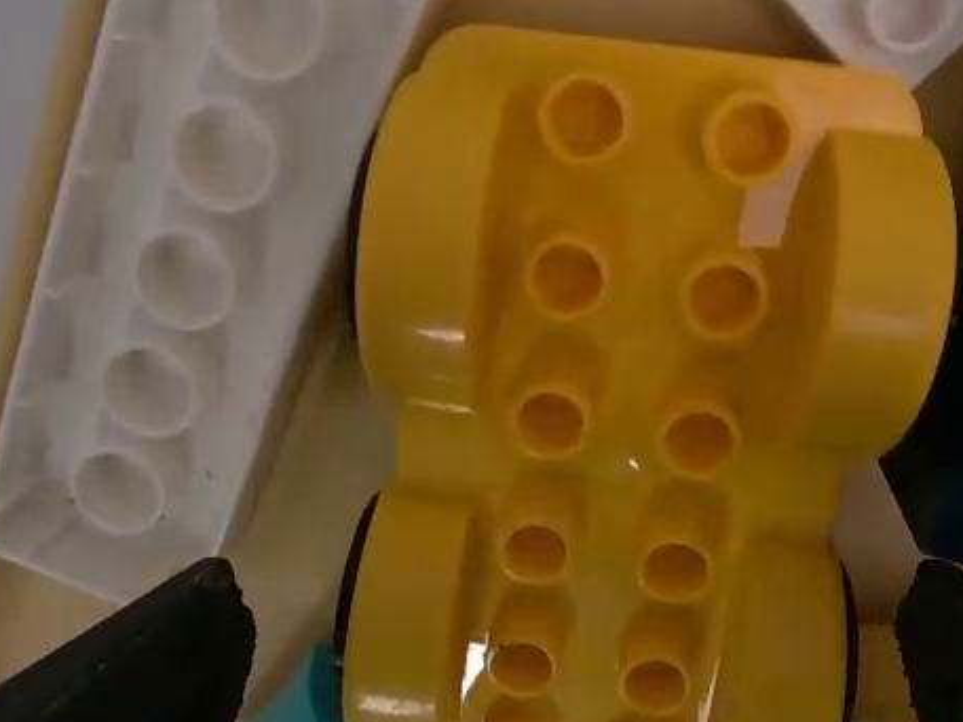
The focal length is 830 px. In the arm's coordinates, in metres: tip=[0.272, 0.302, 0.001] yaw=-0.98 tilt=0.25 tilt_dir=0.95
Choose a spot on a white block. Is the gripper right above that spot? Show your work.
White block: at (186, 220)
Where the gripper would land: (573, 583)
Gap right in the image ~ -0.050 m
Gap up in the image ~ 0.043 m
Image right, in the arm's axes = (cos(yaw), sin(yaw)) = (cos(-0.98), sin(-0.98)) = (0.557, -0.830)
Image up, in the arm's axes = (-sin(yaw), cos(yaw)) = (0.830, 0.557)
Move = gap right * image right + gap up * image up = -0.050 * (0.557, -0.830) + 0.043 * (0.830, 0.557) = (0.008, 0.065) m
New position = tip + move = (0.272, 0.302) + (0.008, 0.065) = (0.280, 0.367) m
Length of the move = sqrt(0.008**2 + 0.065**2) = 0.065 m
Lined up (within 0.02 m)? 0.065 >= 0.02, so no
